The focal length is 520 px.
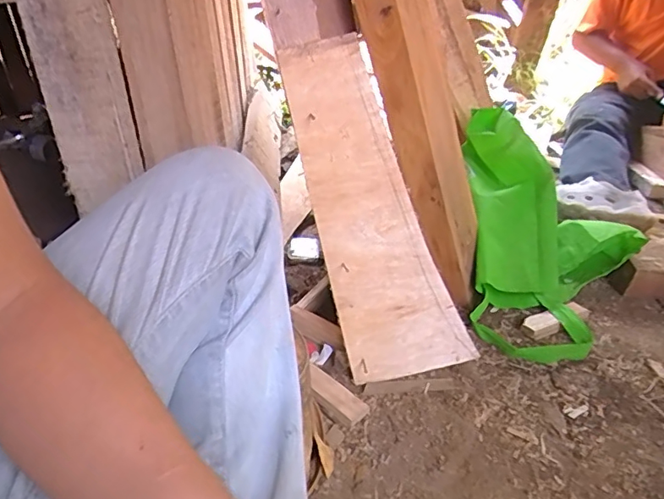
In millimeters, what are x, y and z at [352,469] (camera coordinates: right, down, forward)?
(25, 273, 636)

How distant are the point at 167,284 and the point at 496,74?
2.303 metres

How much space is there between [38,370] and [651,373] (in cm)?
84.1

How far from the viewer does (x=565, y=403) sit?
73.2 cm

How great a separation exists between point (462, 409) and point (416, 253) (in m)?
0.233

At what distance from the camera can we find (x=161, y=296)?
0.345 m

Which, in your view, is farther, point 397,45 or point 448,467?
point 397,45

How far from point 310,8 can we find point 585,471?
0.656 meters

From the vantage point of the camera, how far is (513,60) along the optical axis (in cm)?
225.2

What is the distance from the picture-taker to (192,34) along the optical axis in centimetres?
99.0

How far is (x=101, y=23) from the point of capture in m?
0.645

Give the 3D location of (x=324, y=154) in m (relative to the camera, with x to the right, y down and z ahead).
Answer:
(-0.010, -0.121, 0.662)

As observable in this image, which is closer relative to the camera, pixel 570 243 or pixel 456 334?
pixel 456 334

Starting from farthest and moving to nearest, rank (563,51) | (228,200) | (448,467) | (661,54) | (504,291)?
1. (563,51)
2. (661,54)
3. (504,291)
4. (448,467)
5. (228,200)

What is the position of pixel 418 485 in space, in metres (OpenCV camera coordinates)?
(0.104, 0.284, 0.619)

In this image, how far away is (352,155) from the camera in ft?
2.169

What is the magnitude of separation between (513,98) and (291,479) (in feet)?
6.963

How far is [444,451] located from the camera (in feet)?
2.183

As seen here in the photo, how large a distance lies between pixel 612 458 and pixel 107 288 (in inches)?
25.33

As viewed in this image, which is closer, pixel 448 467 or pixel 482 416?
pixel 448 467

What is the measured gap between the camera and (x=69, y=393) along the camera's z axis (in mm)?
248

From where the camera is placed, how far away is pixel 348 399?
2.378ft

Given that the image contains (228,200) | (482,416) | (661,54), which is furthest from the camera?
(661,54)
